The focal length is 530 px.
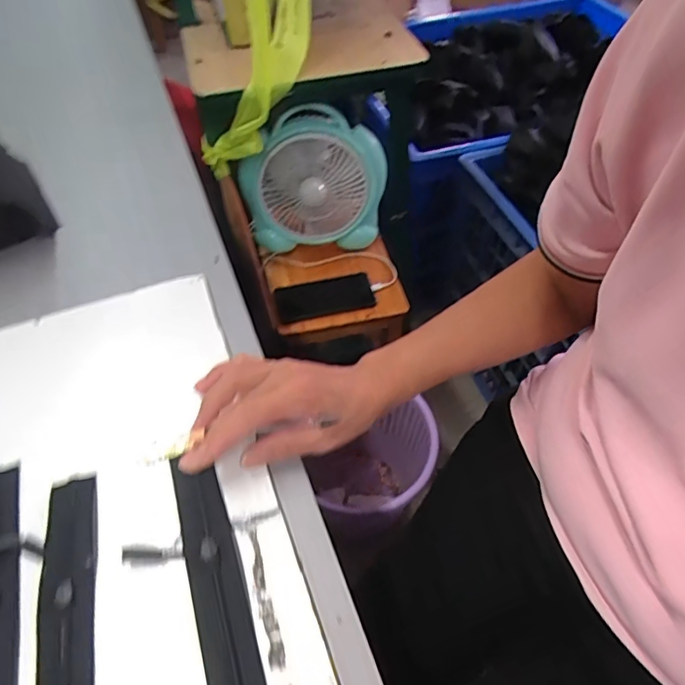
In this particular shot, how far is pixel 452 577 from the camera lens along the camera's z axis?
46.8 centimetres

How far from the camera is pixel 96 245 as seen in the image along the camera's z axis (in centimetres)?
56.8

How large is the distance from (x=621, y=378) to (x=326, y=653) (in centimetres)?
23.8

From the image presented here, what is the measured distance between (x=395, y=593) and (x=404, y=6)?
5.057 ft

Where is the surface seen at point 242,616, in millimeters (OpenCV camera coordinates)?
(-61, 168, 322)

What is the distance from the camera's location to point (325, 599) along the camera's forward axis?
0.332m

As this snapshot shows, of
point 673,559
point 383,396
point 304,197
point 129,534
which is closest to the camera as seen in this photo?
point 673,559

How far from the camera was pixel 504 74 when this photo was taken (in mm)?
1379

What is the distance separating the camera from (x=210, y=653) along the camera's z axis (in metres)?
0.308

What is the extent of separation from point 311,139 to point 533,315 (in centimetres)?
55.2

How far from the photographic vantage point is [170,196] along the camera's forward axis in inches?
20.90

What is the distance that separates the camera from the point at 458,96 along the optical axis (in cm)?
121.3

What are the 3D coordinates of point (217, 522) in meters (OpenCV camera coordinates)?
(-0.084, 0.120, 0.352)

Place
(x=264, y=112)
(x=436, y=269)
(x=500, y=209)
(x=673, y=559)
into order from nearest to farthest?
(x=673, y=559) < (x=264, y=112) < (x=500, y=209) < (x=436, y=269)

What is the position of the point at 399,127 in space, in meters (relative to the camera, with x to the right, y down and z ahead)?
(0.126, -0.476, 1.162)

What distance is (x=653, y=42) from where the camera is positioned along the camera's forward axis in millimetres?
244

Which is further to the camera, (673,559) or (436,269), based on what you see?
(436,269)

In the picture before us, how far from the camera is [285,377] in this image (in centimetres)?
38.5

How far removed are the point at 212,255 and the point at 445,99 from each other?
822 millimetres

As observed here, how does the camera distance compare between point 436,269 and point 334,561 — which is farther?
point 436,269

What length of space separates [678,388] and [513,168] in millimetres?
855

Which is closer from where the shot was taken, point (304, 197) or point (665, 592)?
point (665, 592)

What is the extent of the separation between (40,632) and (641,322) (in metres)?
0.386
